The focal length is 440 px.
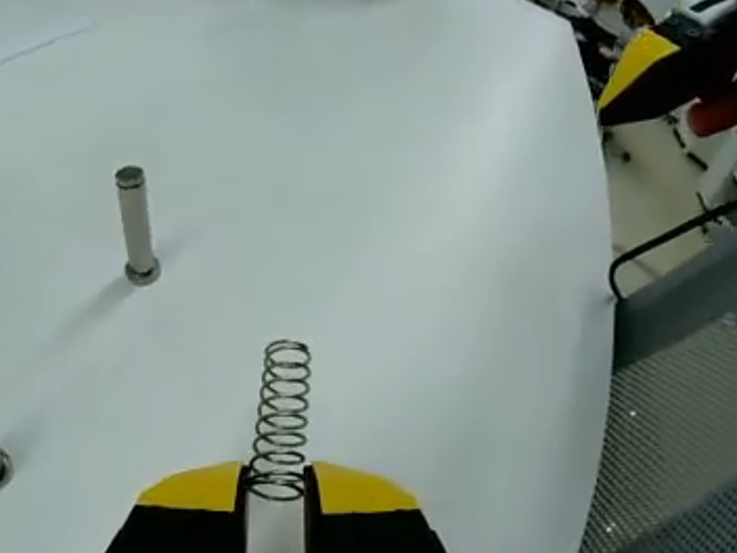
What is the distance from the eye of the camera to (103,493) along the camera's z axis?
122 millimetres

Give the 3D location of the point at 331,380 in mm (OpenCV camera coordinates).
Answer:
(-15, 43, 181)

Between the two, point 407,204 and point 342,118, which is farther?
point 342,118

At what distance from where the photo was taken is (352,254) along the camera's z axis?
9.15 inches

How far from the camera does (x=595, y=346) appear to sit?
24.1 centimetres

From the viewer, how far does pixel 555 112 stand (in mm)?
494

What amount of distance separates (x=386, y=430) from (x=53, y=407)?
133 mm

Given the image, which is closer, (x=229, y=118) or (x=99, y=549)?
(x=99, y=549)

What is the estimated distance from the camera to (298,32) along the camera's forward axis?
17.65 inches

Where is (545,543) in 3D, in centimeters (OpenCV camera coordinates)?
(8.2, 11.3, 15.6)

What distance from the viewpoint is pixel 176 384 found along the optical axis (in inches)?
6.25

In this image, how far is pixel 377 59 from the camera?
442 millimetres

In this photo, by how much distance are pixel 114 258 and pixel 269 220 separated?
8.4 centimetres

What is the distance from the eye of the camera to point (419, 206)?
0.277 m

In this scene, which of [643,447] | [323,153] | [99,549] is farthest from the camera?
[323,153]

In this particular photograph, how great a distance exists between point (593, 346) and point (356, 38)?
426mm

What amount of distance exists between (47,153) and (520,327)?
30.5 cm

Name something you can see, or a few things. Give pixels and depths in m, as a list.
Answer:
- white table (423,162): 0.315 m
